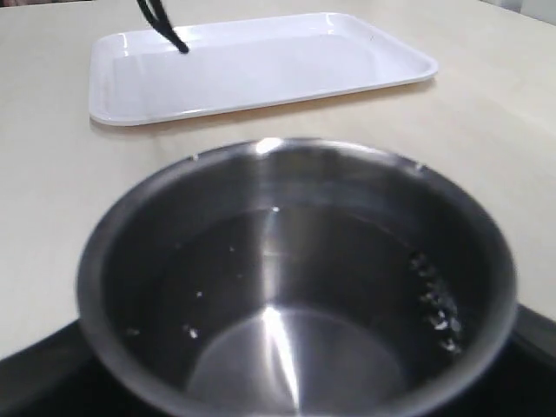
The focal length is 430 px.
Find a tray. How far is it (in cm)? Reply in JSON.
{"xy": [259, 62], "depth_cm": 37.9}
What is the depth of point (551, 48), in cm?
41.6
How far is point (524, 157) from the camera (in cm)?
25.4
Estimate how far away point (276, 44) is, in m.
0.418
